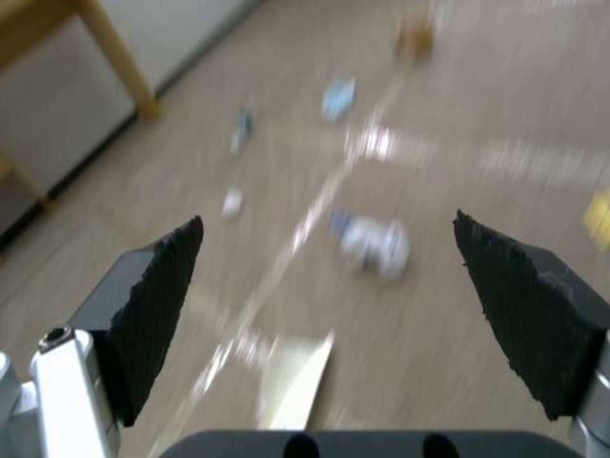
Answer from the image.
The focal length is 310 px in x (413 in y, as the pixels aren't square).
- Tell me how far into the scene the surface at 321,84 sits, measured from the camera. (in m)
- The surface at 321,84 sits 1.271 m from the camera.
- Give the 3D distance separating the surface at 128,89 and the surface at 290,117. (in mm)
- The segment joining the surface at 128,89 and the surface at 290,117 has a length of 1492 mm.
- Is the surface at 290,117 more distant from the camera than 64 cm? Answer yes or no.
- Yes.
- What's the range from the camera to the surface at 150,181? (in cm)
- The distance from the camera to the surface at 150,181 is 148.9 cm.
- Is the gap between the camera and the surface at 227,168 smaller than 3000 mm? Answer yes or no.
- Yes.
